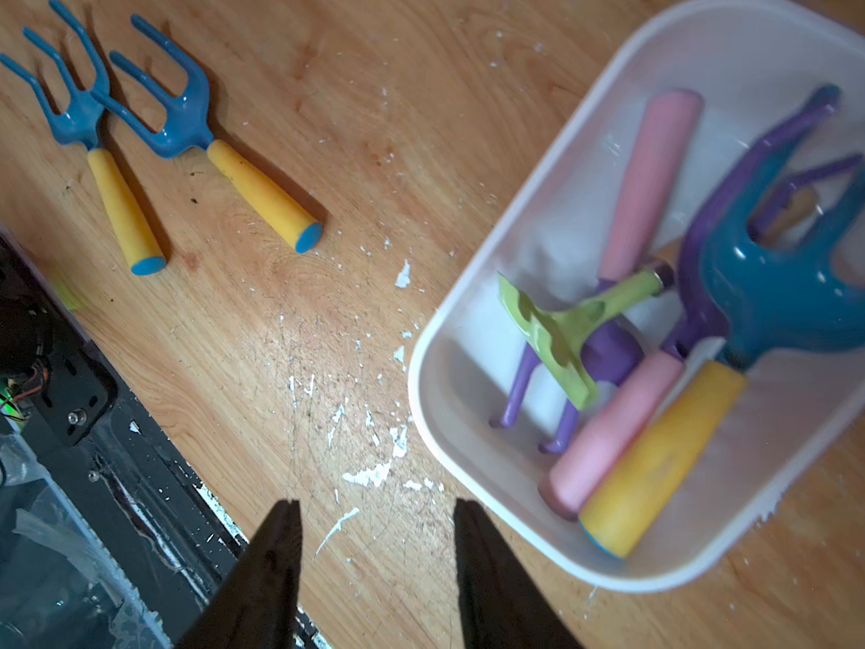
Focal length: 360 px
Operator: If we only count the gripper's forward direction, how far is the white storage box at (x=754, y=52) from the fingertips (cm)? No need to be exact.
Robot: 15
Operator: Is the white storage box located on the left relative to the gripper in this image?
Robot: no
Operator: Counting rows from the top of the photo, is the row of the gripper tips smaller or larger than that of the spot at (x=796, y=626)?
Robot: smaller
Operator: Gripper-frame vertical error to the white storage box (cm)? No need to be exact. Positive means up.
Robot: +12
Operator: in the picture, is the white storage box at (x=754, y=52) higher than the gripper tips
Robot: yes
